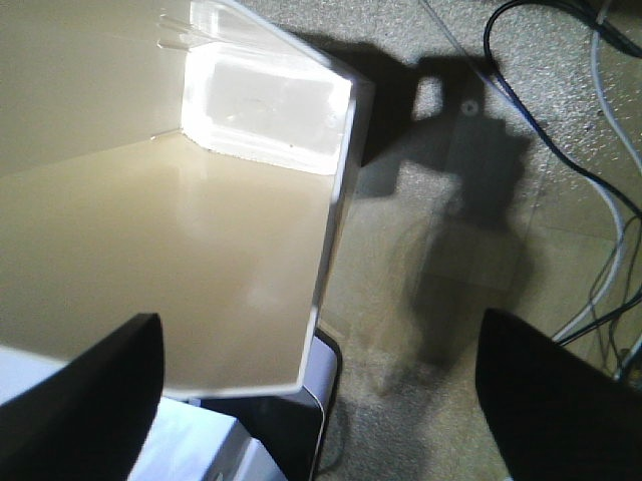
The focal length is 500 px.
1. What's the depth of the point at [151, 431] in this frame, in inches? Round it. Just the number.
21
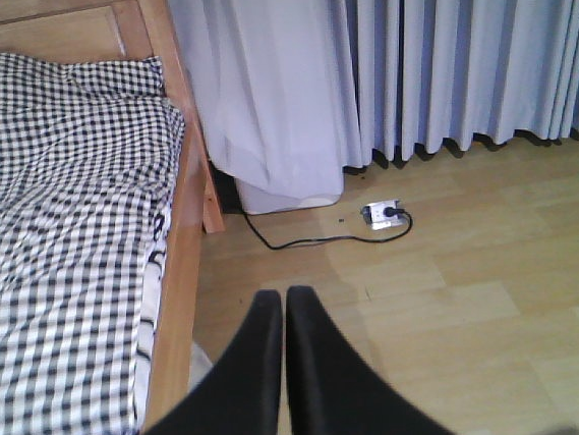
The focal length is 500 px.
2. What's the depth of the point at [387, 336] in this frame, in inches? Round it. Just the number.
49
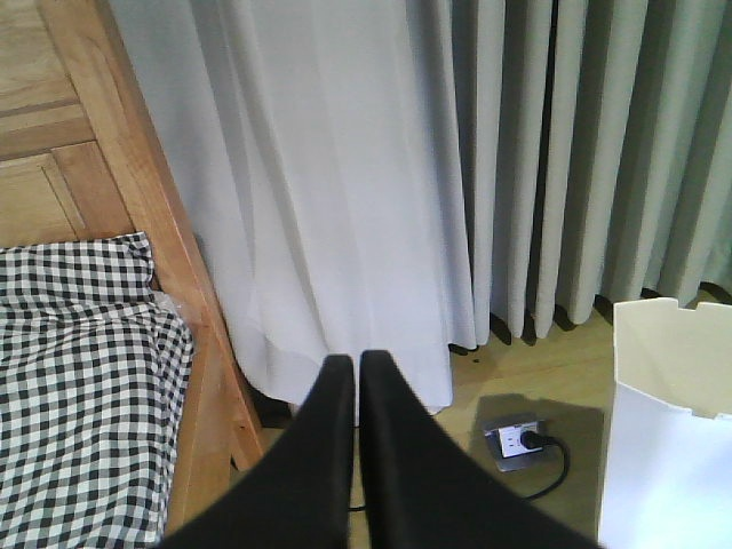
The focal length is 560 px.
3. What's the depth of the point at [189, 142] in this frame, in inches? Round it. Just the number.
36
